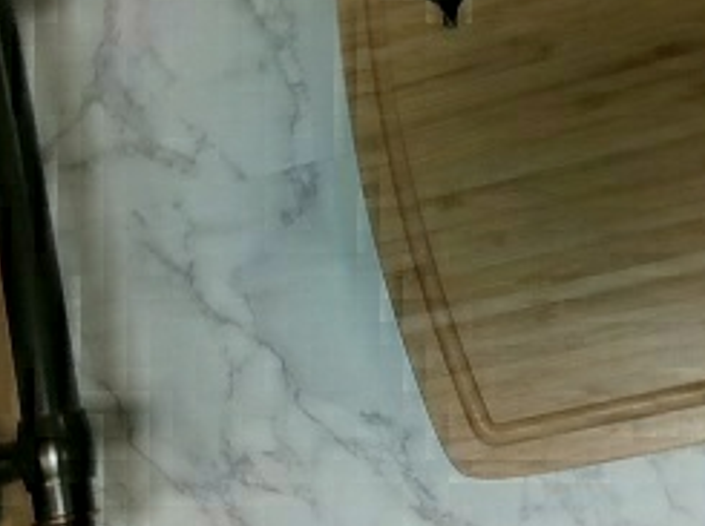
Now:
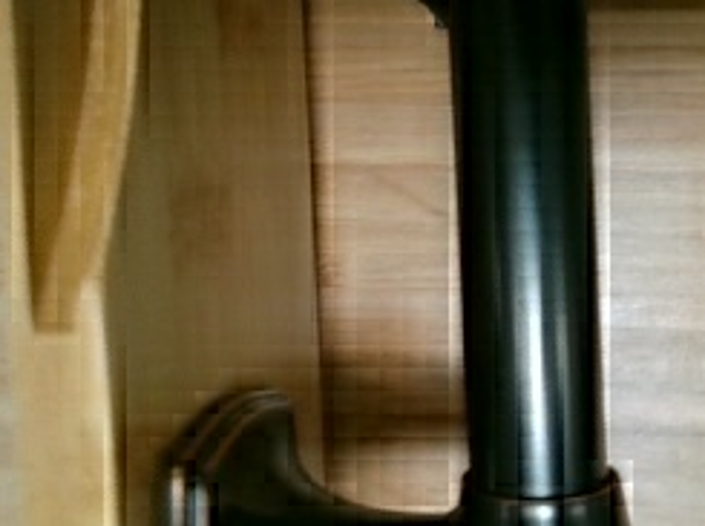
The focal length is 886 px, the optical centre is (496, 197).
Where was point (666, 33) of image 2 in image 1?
[638, 75]
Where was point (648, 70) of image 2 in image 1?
[634, 95]
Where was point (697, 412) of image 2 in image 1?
out of view
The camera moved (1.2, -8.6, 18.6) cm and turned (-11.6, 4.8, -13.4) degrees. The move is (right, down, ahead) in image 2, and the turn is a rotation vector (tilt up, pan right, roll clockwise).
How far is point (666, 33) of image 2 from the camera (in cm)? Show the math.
Same point in image 1: (638, 75)
Lens distortion: small
Without the rotation = (638, 75) rotated by (11.6, -4.8, 13.4) degrees = (614, -82)
Shift in y = -82 - 33 = -115 px
Pixels from centre = -82 - 197 = -279 px
Depth = (focal length · move down - pixels from centre · move ahead) / shift = (886 · (-8.6) - (-279) · 18.6) / (-115) = (-7619.6 - (-5189.4)) / (-115) = -2430.2 / (-115) = 21.1 cm
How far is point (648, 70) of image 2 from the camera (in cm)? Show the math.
Same point in image 1: (634, 95)
Lens distortion: small
Without the rotation = (634, 95) rotated by (11.6, -4.8, 13.4) degrees = (605, -62)
Shift in y = -62 - 70 = -132 px
Pixels from centre = -62 - 197 = -259 px
Depth = (focal length · move down - pixels from centre · move ahead) / shift = (886 · (-8.6) - (-259) · 18.6) / (-132) = (-7619.6 - (-4817.4)) / (-132) = -2802.2 / (-132) = 21.2 cm
